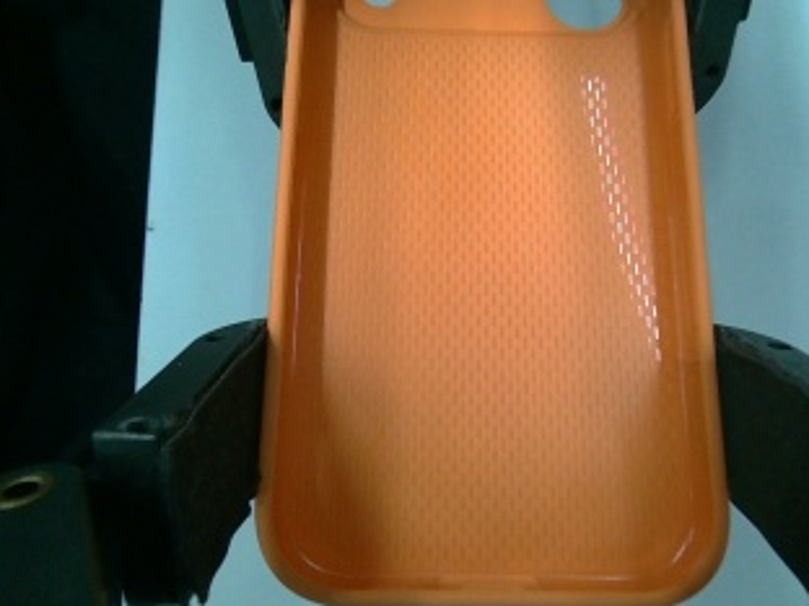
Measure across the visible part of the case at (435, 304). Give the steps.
Physical size ≈ 6.9 cm
Edges: (270, 304), (709, 304)
Size in pixels = 709 − 270 = 439 px
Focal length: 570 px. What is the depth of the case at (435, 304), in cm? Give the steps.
Depth = focal length × physical size / size in pixels = 570 × 6.9 / 439 = 9.0 cm
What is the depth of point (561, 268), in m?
0.098
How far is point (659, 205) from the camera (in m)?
0.099
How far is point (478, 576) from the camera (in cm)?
8.7
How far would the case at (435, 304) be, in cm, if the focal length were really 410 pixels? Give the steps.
Depth = focal length × physical size / size in pixels = 410 × 6.9 / 439 = 6.4 cm
